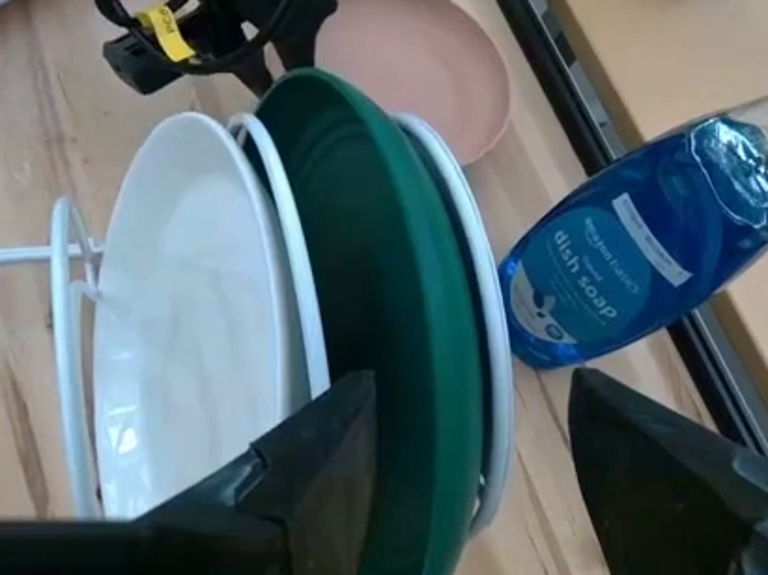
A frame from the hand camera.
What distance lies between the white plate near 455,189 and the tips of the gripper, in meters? 0.10m in a straight line.
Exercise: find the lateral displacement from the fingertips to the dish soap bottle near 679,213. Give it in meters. Should be 0.12m to the right.
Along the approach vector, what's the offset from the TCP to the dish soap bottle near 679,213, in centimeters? Roughly 21cm.
